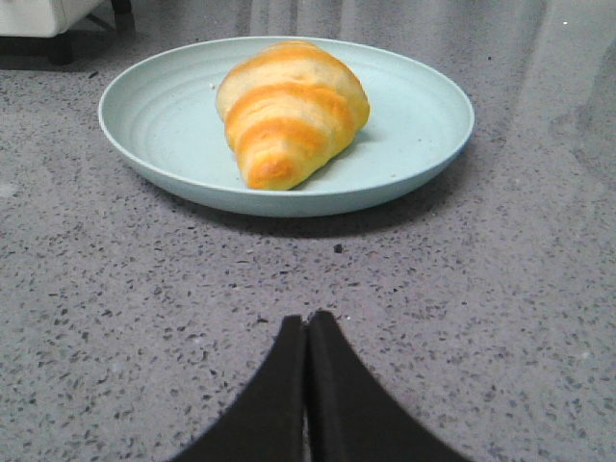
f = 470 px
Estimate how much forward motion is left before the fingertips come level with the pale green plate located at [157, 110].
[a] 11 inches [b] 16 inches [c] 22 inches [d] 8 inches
d

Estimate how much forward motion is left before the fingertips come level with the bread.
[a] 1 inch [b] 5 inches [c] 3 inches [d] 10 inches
b

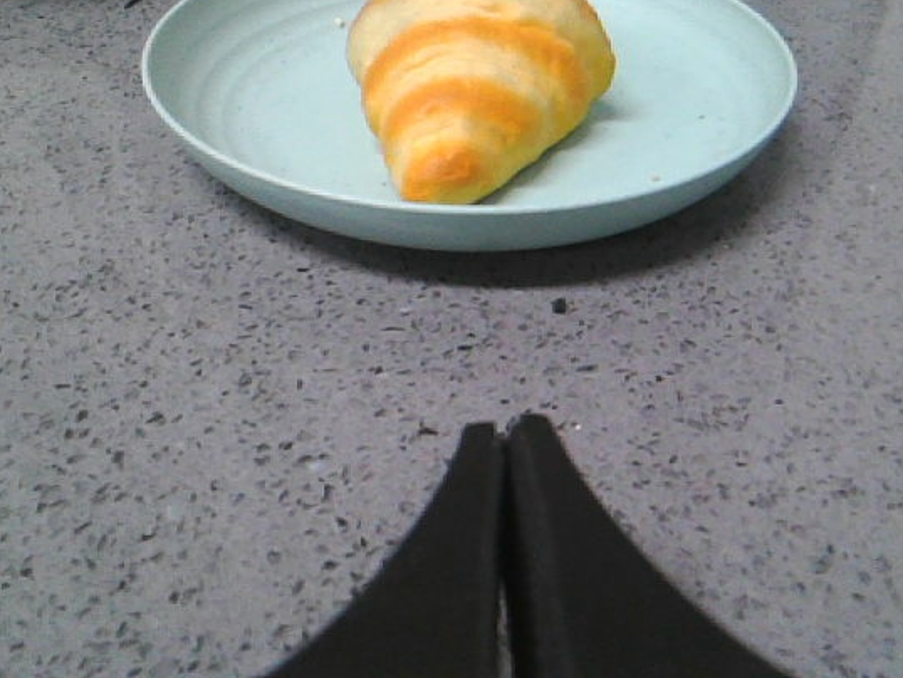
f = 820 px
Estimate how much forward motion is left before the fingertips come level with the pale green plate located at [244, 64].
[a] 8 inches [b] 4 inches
a

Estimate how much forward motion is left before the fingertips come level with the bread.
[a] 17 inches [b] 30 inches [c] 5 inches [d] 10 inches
c

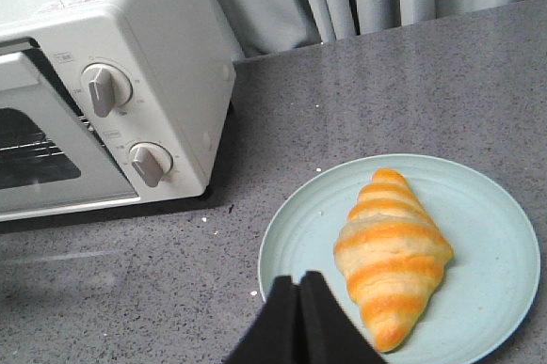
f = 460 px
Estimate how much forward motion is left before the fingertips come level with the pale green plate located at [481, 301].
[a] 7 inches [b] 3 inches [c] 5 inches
a

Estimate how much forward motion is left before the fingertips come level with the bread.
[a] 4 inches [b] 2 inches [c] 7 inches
c

